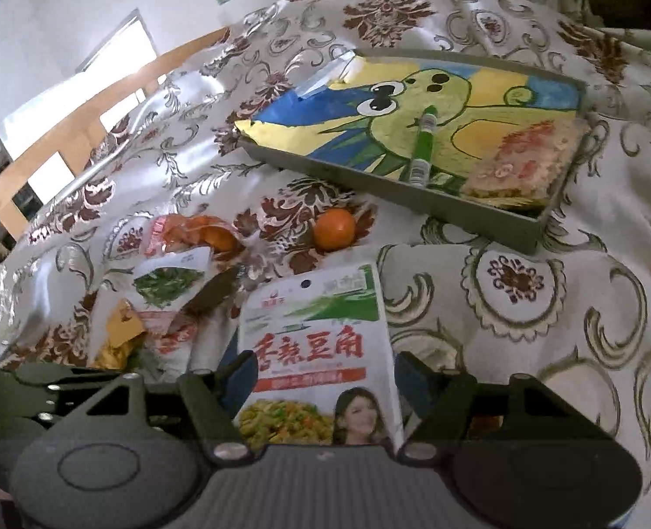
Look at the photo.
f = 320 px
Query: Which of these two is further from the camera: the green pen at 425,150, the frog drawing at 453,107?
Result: frog drawing
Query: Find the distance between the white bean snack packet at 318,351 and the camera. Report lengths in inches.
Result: 7.3
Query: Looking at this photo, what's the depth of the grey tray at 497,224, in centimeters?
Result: 19.3
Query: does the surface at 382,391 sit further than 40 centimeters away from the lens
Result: no
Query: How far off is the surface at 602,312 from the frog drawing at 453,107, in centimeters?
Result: 27.8
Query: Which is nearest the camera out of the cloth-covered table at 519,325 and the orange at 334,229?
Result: cloth-covered table
